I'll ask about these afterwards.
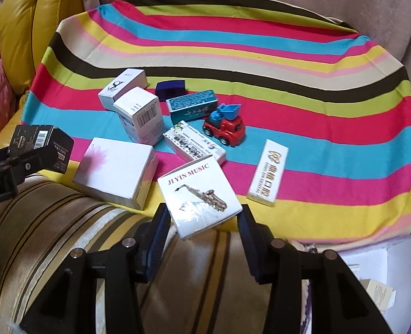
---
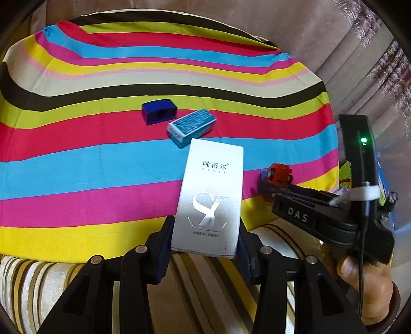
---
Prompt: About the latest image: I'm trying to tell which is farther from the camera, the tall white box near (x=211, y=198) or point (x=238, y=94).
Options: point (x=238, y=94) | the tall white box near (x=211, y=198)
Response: point (x=238, y=94)

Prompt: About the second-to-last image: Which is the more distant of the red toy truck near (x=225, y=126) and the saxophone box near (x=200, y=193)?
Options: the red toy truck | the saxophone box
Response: the red toy truck

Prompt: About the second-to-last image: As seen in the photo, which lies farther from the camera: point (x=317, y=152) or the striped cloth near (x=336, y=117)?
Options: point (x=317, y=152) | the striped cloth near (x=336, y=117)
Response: the striped cloth near (x=336, y=117)

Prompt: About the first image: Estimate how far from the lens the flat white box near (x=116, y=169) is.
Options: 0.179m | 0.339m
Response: 0.179m

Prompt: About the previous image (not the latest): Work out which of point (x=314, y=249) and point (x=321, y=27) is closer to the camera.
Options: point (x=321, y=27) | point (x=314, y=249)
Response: point (x=314, y=249)

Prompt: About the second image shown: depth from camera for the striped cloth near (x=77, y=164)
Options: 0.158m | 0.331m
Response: 0.158m

